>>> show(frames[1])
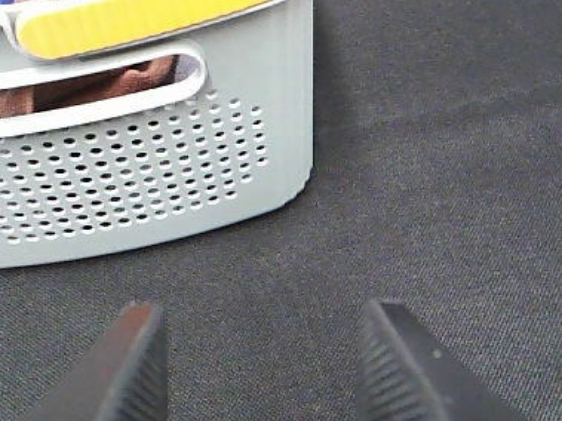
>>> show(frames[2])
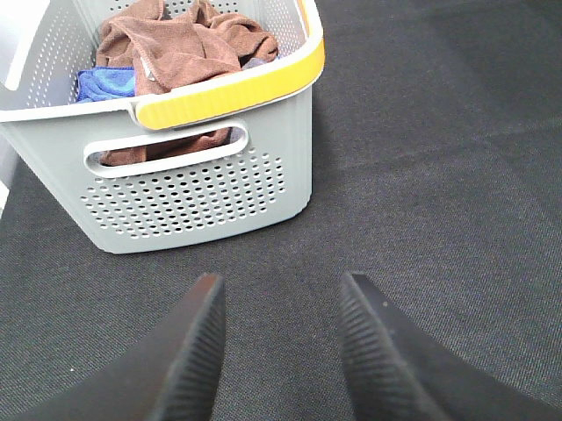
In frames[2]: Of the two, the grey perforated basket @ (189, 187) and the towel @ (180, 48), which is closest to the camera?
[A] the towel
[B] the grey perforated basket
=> [B]
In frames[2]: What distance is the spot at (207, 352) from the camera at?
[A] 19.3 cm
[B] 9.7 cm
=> [B]
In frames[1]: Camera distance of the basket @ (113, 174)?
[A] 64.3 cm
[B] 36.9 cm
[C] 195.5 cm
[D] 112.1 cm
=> [B]
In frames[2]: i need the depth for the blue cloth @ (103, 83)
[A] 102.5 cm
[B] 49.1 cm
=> [B]
